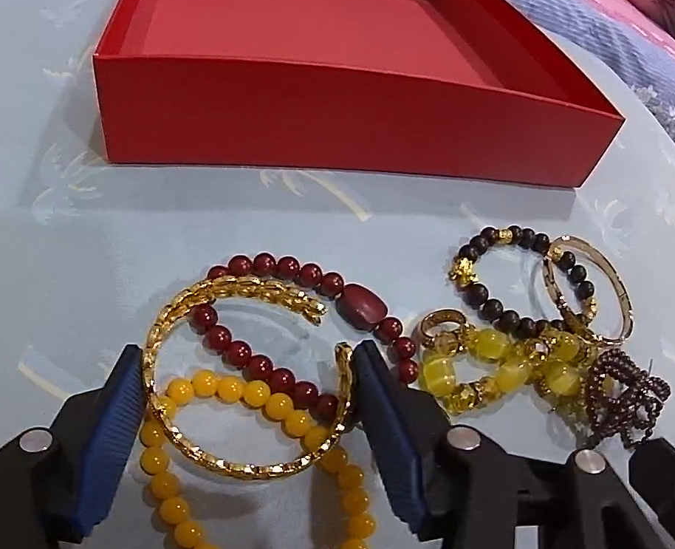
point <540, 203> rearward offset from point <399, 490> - 133 millimeters
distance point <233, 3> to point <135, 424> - 275 millimeters
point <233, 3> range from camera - 262 millimeters
